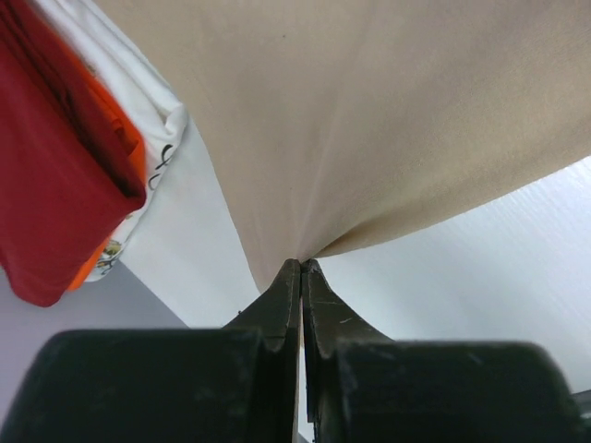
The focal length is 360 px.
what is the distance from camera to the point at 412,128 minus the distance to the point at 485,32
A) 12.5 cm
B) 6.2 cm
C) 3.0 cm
C
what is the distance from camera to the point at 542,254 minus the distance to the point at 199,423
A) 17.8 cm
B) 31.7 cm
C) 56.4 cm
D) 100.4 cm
A
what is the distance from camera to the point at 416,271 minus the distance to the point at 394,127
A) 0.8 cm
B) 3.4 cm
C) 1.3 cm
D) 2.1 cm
B
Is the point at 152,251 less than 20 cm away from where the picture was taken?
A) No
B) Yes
A
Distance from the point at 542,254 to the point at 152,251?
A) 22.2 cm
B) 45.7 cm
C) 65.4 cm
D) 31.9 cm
D
